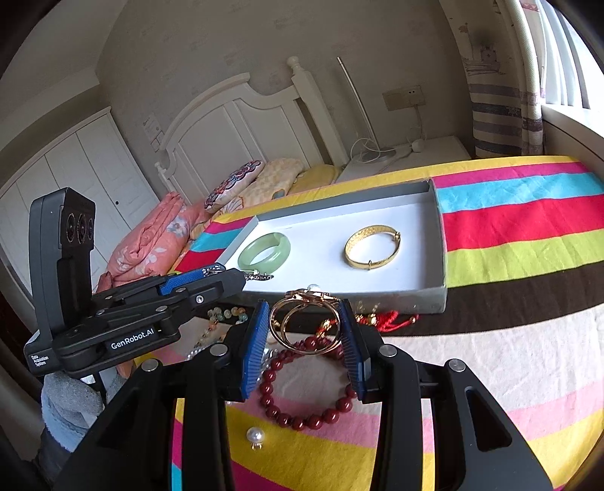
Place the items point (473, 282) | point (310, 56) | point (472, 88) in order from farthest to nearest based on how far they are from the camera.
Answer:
point (310, 56) > point (472, 88) > point (473, 282)

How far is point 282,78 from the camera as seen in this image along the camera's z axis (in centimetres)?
89.3

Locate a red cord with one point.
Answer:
(389,319)

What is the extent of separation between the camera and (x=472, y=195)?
23.3cm

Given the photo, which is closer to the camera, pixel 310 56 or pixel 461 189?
pixel 461 189

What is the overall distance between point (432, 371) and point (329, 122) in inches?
42.33

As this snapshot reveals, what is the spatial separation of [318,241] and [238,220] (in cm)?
28.8

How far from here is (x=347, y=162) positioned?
1.04 meters

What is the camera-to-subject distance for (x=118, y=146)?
1579mm

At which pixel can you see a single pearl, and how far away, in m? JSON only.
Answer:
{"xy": [255, 434], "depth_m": 0.126}

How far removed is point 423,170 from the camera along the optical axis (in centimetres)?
33.3

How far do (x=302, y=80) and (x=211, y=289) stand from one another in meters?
1.03

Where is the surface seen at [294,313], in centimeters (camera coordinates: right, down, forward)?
(-0.9, 6.3, 22.2)

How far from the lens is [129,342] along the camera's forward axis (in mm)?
88

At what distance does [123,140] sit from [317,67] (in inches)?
80.93

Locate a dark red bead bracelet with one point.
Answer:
(305,400)

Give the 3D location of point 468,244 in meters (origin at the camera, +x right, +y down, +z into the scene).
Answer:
(0.159, -0.005, 0.185)

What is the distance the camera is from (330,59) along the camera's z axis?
759 millimetres

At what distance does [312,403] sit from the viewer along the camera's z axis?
143 millimetres

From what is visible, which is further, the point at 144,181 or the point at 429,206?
the point at 144,181
